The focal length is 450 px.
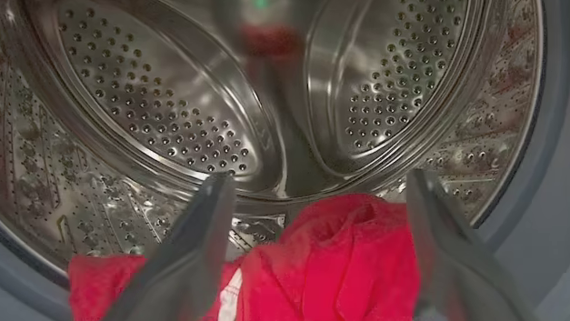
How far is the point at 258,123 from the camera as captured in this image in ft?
1.704

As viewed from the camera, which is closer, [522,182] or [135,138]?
[522,182]

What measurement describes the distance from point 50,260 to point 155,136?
0.265m

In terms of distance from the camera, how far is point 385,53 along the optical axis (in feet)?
1.516

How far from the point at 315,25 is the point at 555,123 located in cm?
31.5

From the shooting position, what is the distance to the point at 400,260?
0.256 m

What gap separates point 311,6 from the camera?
43.9 cm

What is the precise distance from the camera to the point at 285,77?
49.0cm

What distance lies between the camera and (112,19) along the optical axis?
0.457 m

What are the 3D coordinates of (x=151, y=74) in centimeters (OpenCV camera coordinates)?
(-14.5, -9.5, 48.9)

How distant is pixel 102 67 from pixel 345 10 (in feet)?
0.877

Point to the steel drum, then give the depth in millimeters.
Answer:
(147, 65), 484 millimeters

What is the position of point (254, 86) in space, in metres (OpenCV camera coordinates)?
(-0.033, -0.083, 0.500)

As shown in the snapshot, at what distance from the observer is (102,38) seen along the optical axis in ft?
1.533

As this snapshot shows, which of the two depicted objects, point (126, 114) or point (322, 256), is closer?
point (322, 256)

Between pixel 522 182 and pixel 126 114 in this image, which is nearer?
pixel 522 182

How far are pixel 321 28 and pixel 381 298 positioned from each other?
0.294 metres

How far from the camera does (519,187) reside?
0.201m
